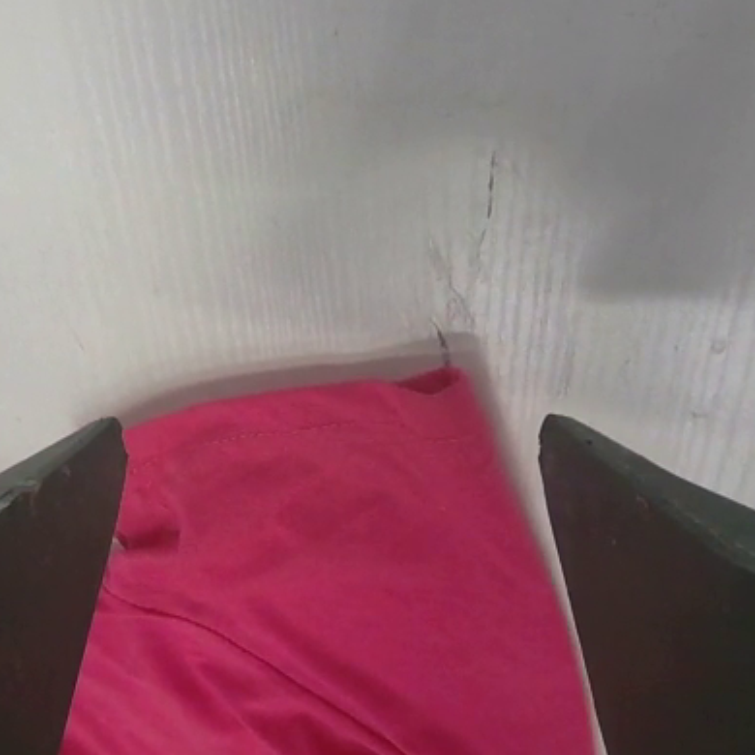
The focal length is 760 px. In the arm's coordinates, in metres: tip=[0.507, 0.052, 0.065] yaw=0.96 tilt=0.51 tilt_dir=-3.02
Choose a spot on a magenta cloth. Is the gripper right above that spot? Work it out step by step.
Magenta cloth: at (328, 622)
Where the gripper would land: (402, 324)
Gap right in the picture ≈ -0.021 m
Gap up in the picture ≈ -0.116 m
Picture right, in the arm's axes = (cos(yaw), sin(yaw)) = (cos(0.96), sin(0.96)) = (0.574, 0.819)
Picture up, in the arm's axes = (-sin(yaw), cos(yaw)) = (-0.819, 0.574)
Move = gap right × picture right + gap up × picture up = -0.021 × (0.574, 0.819) + (-0.116) × (-0.819, 0.574) = (0.083, -0.084) m
Target = tip + move = (0.507, 0.052) + (0.083, -0.084) = (0.590, -0.032) m
Length of the move = √(0.083² + (-0.084)²) = 0.118 m
Lined up (within 0.02 m)? 0.118 ≥ 0.02, so no
